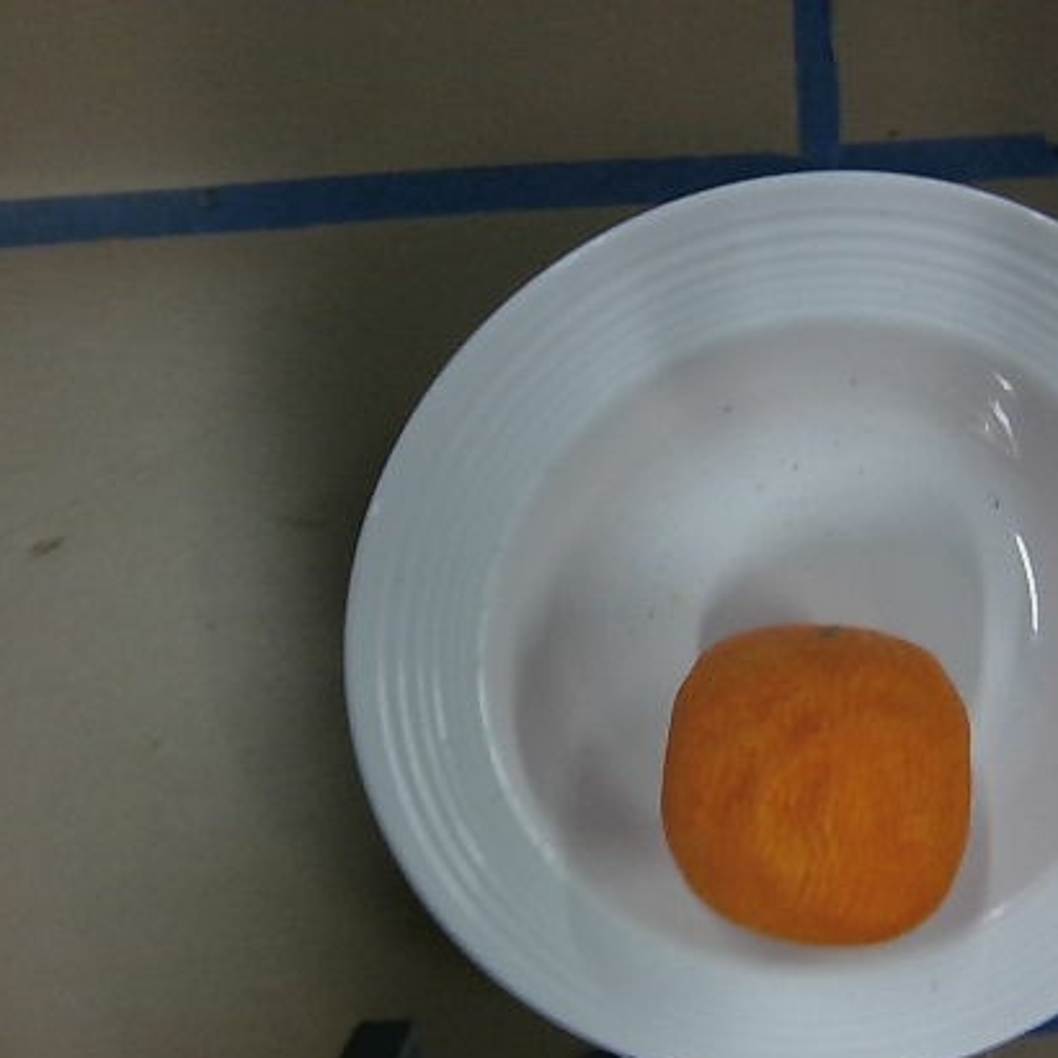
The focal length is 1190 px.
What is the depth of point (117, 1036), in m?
0.34
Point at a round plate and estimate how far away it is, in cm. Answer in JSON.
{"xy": [819, 398], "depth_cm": 29.8}
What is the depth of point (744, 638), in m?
0.30
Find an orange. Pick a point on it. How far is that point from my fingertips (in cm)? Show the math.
Where the fingertips would meet: pixel (772, 1052), depth ≈ 16.0 cm
Orange: pixel (819, 741), depth ≈ 26.6 cm
Ahead = object depth − fingertip depth = 26.6 − 16.0 = 10.6 cm
Right of the fingertips ≈ 1.8 cm
Down from the fingertips ≈ -3.1 cm
Straight-line distance = √(ahead² + right² + down²) = √(10.6² + 1.8² + (-3.1)²) = 11.2 cm
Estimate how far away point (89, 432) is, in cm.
29.7
